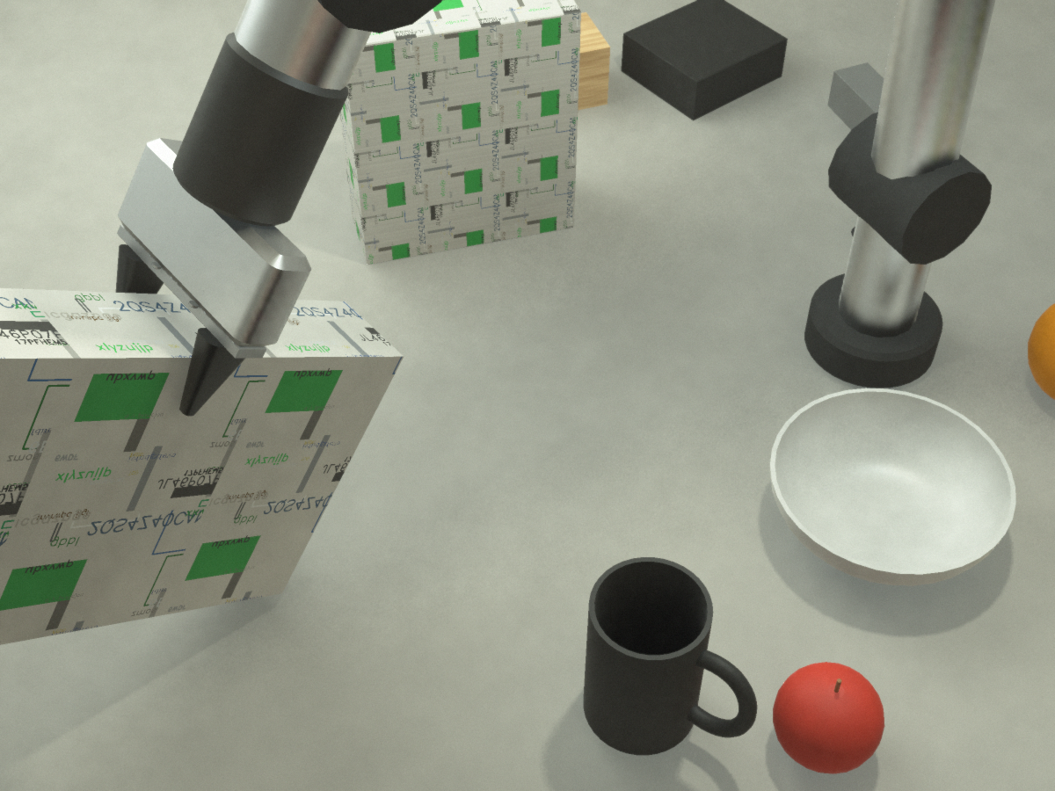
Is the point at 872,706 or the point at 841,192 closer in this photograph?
the point at 872,706

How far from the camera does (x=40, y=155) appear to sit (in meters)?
1.183

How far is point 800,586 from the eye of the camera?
0.882 metres

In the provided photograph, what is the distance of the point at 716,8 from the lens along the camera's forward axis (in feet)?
4.154

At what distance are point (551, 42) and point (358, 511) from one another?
35.4 centimetres

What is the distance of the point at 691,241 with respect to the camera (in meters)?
1.109

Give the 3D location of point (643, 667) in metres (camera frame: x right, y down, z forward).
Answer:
(0.060, 0.142, 0.736)

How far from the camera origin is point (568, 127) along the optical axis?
1047 mm

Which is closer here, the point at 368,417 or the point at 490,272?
the point at 368,417

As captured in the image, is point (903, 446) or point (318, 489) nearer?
point (318, 489)

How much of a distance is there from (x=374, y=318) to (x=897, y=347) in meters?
0.378

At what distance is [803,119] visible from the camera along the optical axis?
47.99 inches

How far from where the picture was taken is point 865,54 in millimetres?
1288

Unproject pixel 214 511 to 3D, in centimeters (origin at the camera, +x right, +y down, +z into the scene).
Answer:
(-17.0, 6.3, 76.7)

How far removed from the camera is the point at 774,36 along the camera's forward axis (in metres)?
1.235

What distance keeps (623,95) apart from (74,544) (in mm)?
709

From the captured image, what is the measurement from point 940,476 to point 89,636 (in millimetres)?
551
